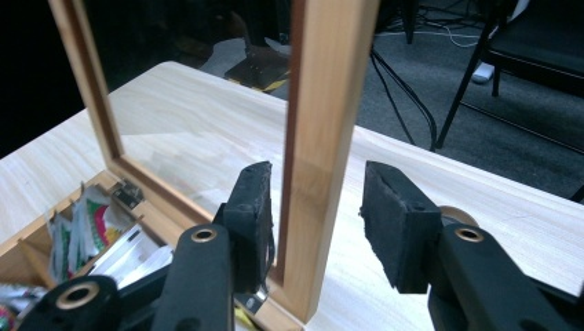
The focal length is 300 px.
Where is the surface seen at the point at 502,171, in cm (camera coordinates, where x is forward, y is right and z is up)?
(106.4, 75.4, -2.4)

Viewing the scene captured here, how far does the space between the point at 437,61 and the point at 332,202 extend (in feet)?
5.537

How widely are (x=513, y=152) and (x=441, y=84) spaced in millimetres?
462

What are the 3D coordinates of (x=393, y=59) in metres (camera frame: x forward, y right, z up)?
(1.601, 0.546, 0.563)

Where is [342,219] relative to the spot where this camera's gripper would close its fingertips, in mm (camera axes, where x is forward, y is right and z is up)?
(183, 41, -48)

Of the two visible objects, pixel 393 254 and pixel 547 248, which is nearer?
pixel 393 254

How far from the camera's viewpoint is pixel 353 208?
0.994ft

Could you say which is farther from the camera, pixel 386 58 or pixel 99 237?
pixel 386 58

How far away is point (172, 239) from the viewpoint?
21.7cm

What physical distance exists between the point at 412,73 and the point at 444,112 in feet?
1.042

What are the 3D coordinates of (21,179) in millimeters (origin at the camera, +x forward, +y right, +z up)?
(393, -358, -20)

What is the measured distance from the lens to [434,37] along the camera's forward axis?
169.9cm

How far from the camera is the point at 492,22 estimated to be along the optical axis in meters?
0.868

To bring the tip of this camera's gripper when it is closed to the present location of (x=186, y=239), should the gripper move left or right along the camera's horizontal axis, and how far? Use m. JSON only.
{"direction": "left", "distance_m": 0.033}

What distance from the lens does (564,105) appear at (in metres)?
1.223

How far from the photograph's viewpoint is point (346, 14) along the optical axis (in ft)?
0.281

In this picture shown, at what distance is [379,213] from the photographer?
0.082 meters

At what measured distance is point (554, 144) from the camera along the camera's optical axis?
3.440 ft

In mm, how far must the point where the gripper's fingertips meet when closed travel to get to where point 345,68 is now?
42

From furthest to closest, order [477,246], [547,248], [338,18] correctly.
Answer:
[547,248]
[338,18]
[477,246]

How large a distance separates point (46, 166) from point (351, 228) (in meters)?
0.415

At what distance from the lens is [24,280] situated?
0.243 m

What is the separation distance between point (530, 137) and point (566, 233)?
1.127 metres

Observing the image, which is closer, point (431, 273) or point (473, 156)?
point (431, 273)

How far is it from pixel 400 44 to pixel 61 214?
1.810m

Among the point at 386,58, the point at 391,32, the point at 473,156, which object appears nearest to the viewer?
the point at 473,156

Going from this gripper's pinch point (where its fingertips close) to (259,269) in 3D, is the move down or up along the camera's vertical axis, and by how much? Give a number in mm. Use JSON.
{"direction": "down", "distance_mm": 19}
